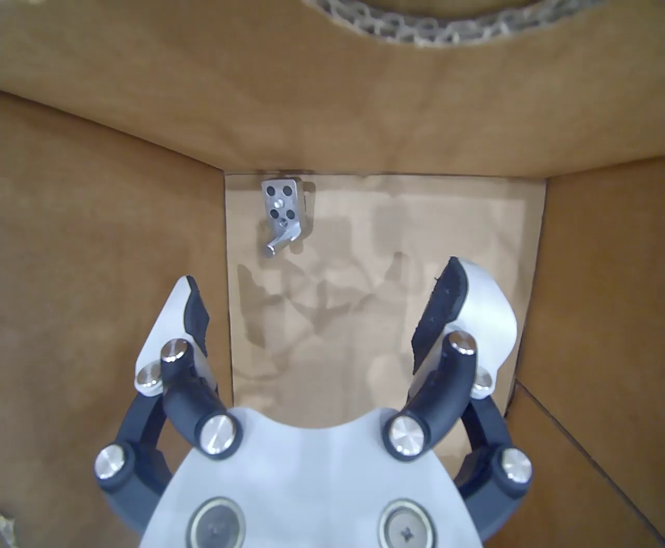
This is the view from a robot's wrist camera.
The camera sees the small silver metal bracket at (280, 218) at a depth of 16cm.
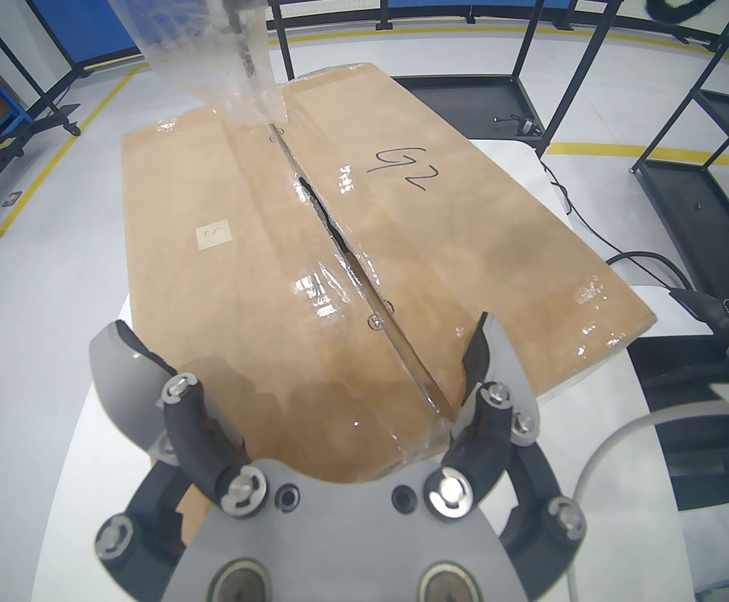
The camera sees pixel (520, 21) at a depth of 206cm.
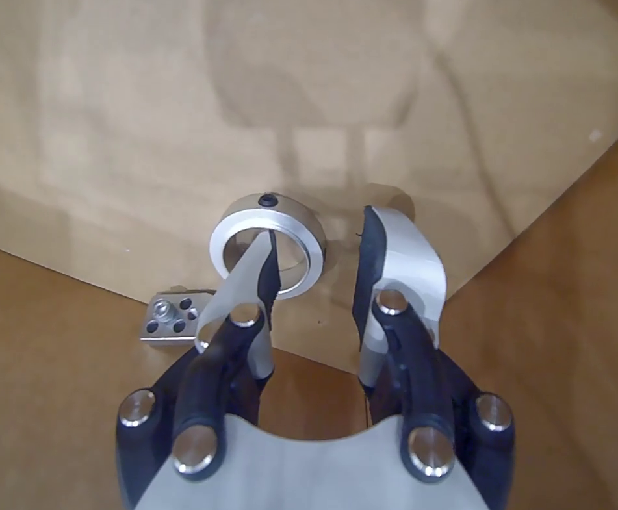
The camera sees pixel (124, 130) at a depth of 12cm.
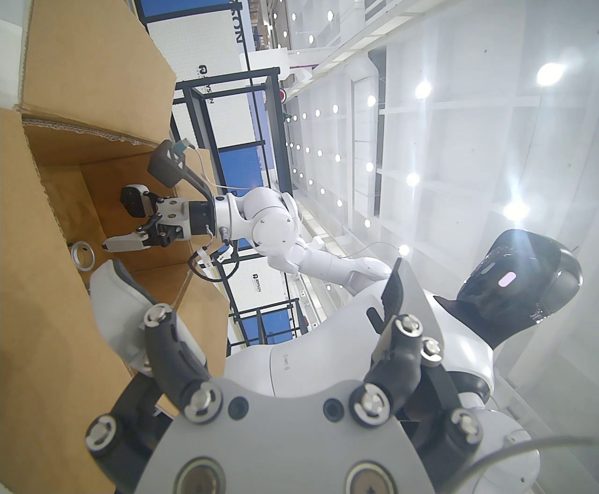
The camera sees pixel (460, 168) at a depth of 419cm.
